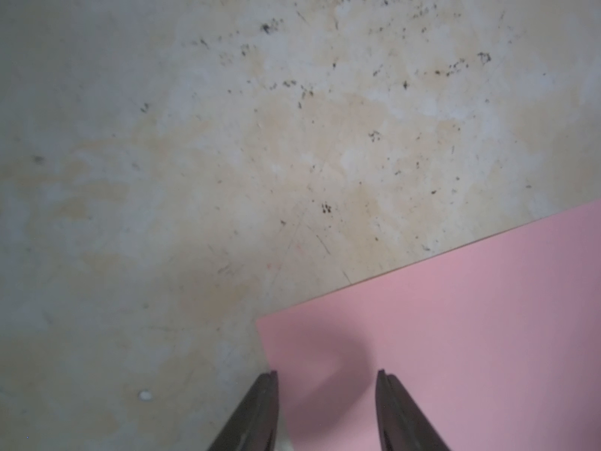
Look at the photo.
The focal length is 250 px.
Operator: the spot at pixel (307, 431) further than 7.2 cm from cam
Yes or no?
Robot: yes
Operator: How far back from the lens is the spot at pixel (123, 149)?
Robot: 8.9 cm
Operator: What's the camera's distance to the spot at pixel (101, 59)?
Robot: 8.9 cm
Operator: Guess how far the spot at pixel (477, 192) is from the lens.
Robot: 10.3 cm
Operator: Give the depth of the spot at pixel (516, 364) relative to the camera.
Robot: 10.1 cm
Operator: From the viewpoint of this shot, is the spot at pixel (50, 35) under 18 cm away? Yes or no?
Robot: yes
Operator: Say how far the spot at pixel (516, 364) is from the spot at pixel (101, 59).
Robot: 19.2 cm
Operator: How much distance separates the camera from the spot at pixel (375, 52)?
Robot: 9.9 cm
